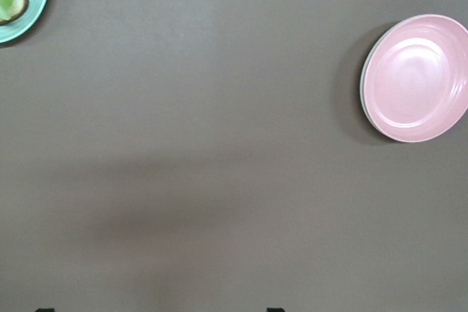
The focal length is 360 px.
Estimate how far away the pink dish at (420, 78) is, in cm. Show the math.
Actual size ≈ 20.0 cm
Opposite edges: (417, 16), (417, 142)
Apparent size = 142 − 16 = 126 px
Depth = focal length × actual size ÷ apparent size = 360 × 20.0 ÷ 126 = 57.1 cm
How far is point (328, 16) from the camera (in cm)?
55.2
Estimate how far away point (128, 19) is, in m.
0.533
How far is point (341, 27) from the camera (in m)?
0.559
